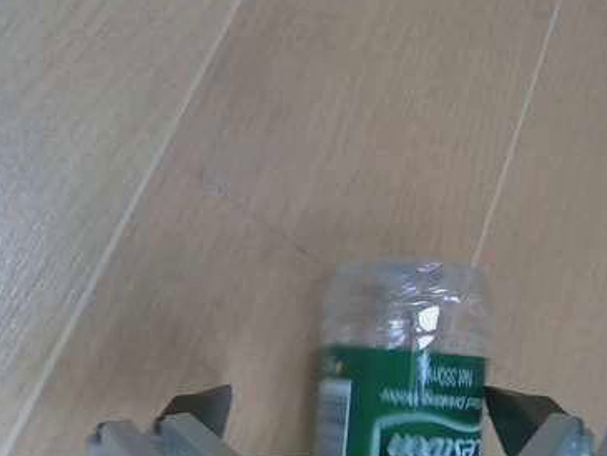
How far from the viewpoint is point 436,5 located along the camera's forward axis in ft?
0.982

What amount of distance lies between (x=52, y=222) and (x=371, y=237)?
0.122m

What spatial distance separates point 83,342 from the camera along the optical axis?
215 millimetres

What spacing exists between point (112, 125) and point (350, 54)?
104mm

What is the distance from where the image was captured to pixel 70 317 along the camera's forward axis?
214 millimetres

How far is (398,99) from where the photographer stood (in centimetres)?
28.3

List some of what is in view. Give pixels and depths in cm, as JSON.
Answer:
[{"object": "bottle", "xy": [403, 333], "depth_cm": 21.5}, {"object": "floor", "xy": [55, 100], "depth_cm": 22.2}]

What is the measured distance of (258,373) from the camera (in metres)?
0.239

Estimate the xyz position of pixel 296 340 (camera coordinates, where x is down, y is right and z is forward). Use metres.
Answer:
(0.043, -0.002, 0.247)

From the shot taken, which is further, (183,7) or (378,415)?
(183,7)

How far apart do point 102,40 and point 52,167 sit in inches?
1.91

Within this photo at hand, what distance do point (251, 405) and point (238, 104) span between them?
0.113m

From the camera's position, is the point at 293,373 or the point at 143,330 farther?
the point at 293,373

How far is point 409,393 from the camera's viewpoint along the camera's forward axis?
0.680ft

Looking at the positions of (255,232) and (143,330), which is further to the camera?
(255,232)

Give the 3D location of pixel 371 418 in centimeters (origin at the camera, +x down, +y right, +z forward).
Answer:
(6.3, 2.2, 21.0)

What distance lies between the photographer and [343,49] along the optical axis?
0.274 m

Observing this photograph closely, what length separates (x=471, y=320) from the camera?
0.712ft
